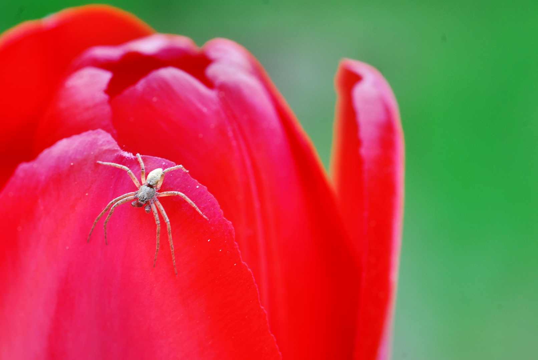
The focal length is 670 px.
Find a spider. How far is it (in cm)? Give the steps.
Location: (146, 200)
Endpoints: (98, 161), (176, 271)
Size in pixels = √((176 - 98)² + (271 - 161)²) = 135 px
Real size ≈ 1.5 cm
Distance = focal length × real size / size in pixels = 670 × 1.5 / 135 = 7.4 cm
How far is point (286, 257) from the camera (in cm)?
9.0
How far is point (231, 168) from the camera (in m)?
0.087
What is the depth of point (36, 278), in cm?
7.9
